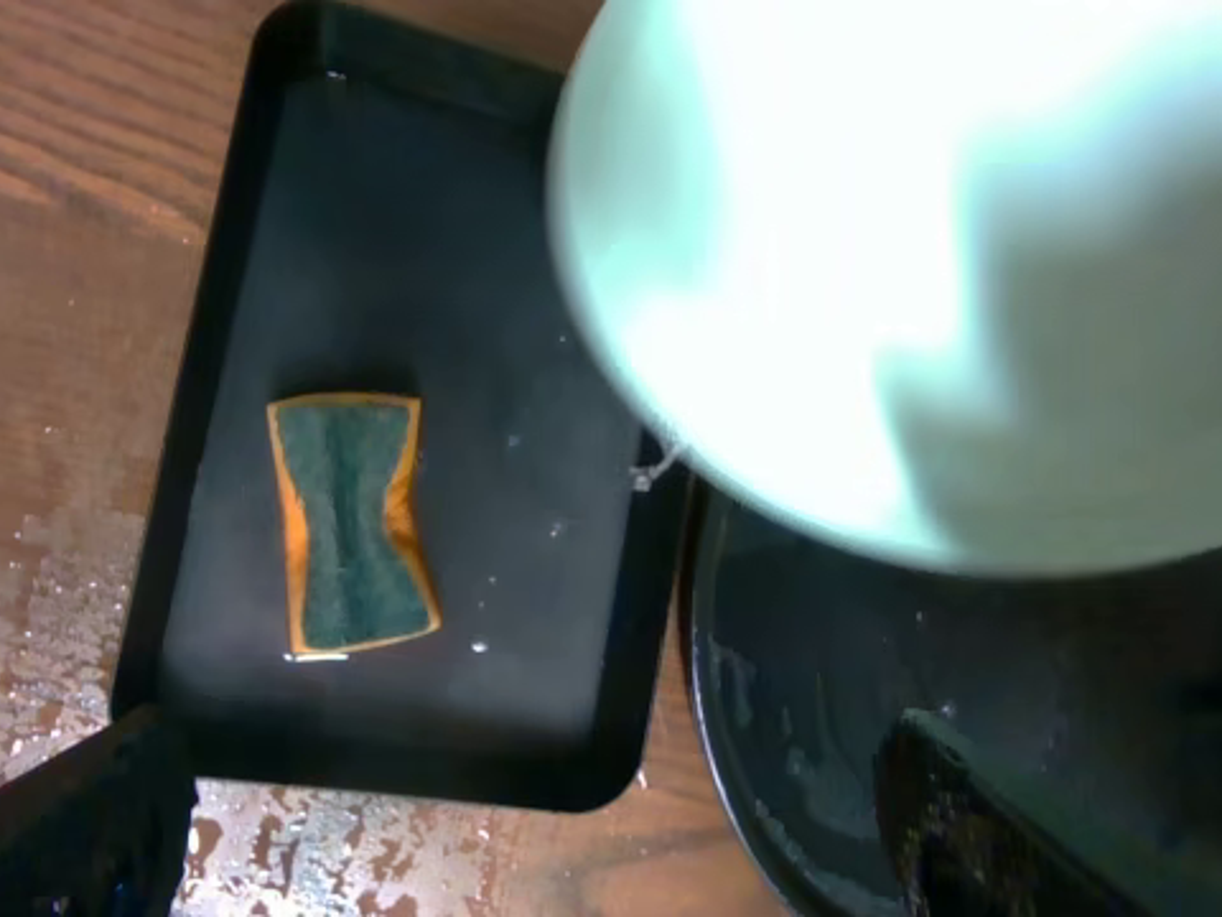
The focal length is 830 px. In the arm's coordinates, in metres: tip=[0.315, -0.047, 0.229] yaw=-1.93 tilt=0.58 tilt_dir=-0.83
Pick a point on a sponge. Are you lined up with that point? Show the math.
Sponge: pixel (362, 607)
Spot straight below the gripper: (367, 586)
Error right in the picture ~ -0.001 m
Error up in the picture ~ -0.008 m
Picture right, in the arm's axes = (cos(yaw), sin(yaw)) = (cos(-1.93), sin(-1.93)) = (-0.352, -0.936)
Picture up, in the arm's axes = (-sin(yaw), cos(yaw)) = (0.936, -0.352)
Move = error right * picture right + error up * picture up = -0.001 * (-0.352, -0.936) + (-0.008) * (0.936, -0.352) = (-0.007, 0.004) m
Target = tip + move = (0.315, -0.047) + (-0.007, 0.004) = (0.308, -0.043) m
Length of the move = sqrt((-0.007)**2 + 0.004**2) = 0.008 m
Lined up (within 0.02 m)? 0.008 < 0.02, so yes
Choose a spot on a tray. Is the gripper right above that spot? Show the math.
Tray: pixel (380, 289)
Spot straight below the gripper: (367, 586)
Error right in the picture ~ 0.005 m
Error up in the picture ~ 0.114 m
Picture right, in the arm's axes = (cos(yaw), sin(yaw)) = (cos(-1.93), sin(-1.93)) = (-0.352, -0.936)
Picture up, in the arm's axes = (-sin(yaw), cos(yaw)) = (0.936, -0.352)
Move = error right * picture right + error up * picture up = 0.005 * (-0.352, -0.936) + 0.114 * (0.936, -0.352) = (0.105, -0.045) m
Target = tip + move = (0.315, -0.047) + (0.105, -0.045) = (0.420, -0.092) m
Length of the move = sqrt(0.105**2 + (-0.045)**2) = 0.114 m
Lined up (within 0.02 m)? 0.114 >= 0.02, so no
